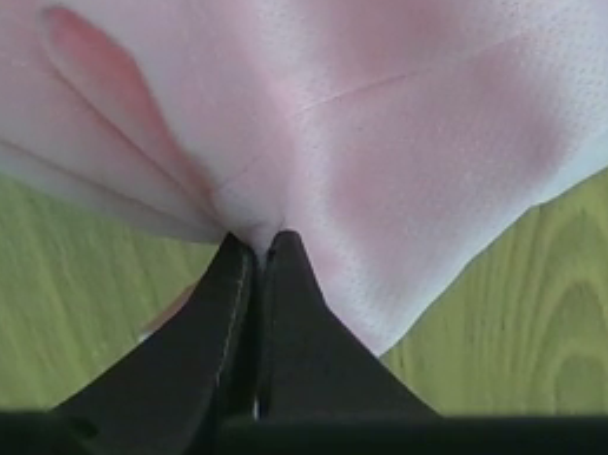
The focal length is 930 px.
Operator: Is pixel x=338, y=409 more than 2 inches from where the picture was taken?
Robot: yes
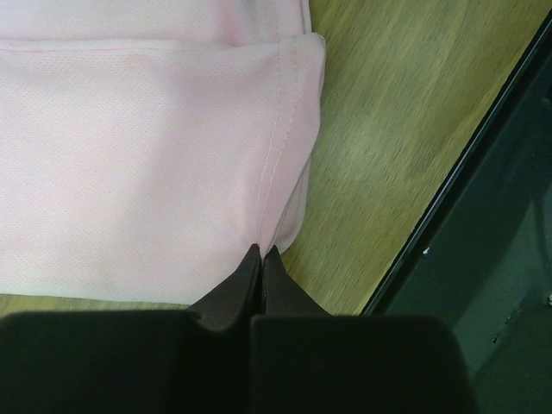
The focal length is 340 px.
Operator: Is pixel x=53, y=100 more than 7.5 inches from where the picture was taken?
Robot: no
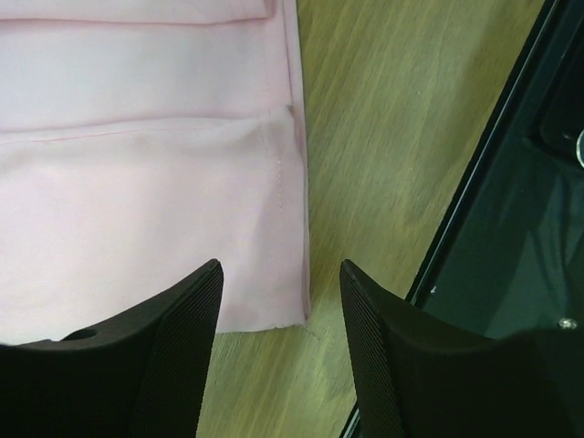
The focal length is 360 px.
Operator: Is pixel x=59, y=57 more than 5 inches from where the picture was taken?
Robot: yes
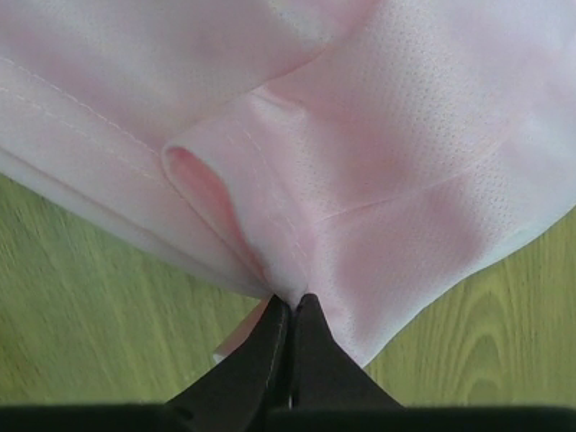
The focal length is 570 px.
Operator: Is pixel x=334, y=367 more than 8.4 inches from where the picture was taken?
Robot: no
